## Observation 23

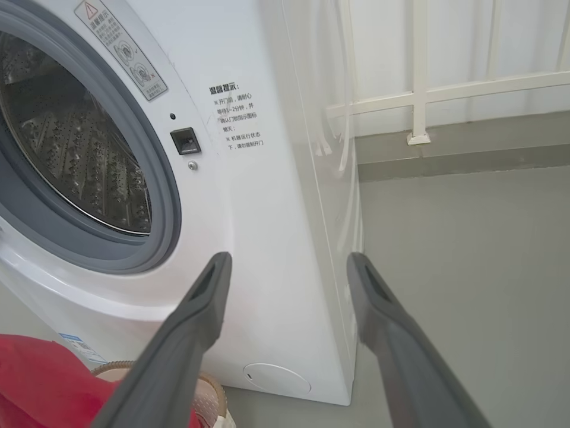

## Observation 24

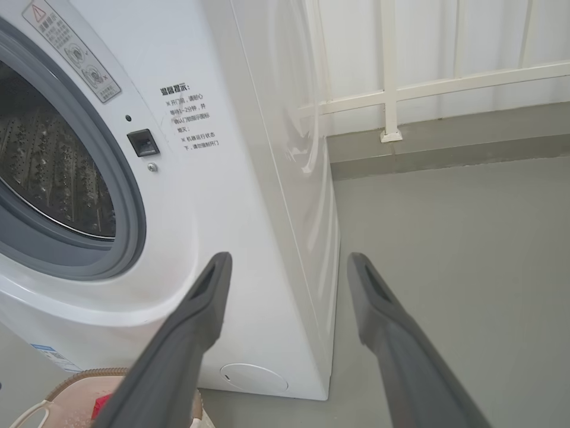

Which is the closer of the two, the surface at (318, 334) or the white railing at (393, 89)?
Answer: the surface at (318, 334)
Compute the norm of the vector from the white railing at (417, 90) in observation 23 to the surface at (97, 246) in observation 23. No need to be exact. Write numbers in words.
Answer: eighty-nine centimetres
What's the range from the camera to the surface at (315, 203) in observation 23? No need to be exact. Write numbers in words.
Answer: twenty-six centimetres
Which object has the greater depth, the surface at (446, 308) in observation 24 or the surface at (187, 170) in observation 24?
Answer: the surface at (446, 308) in observation 24
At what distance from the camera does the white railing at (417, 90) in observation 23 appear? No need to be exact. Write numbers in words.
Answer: eighty-five centimetres
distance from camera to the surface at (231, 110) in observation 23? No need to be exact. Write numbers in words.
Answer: twenty centimetres
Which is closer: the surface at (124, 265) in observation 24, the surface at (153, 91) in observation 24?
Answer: the surface at (153, 91) in observation 24
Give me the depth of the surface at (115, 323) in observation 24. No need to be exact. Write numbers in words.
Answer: forty-one centimetres
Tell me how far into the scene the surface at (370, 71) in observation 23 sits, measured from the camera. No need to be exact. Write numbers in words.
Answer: eighty-seven centimetres
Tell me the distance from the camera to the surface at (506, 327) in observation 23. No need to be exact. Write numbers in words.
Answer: forty-nine centimetres
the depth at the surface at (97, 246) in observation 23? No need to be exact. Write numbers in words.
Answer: forty-two centimetres
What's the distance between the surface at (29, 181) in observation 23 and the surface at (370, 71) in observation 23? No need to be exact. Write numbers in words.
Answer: eighty-seven centimetres
